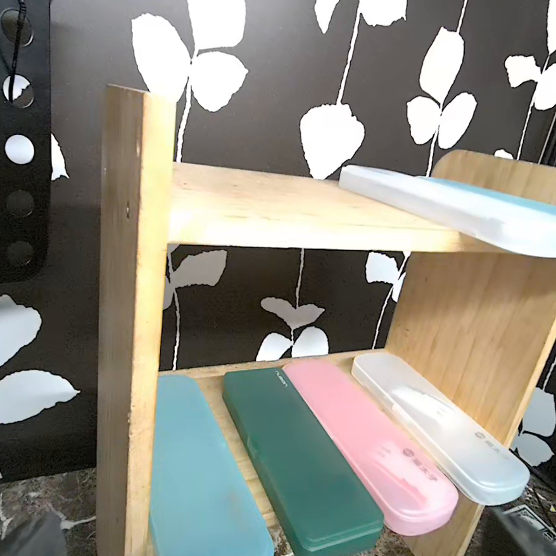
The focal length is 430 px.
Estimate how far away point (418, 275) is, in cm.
55.9
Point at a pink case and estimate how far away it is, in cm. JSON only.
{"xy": [395, 469], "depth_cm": 36.8}
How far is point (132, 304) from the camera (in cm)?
22.8
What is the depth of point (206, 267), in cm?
61.7
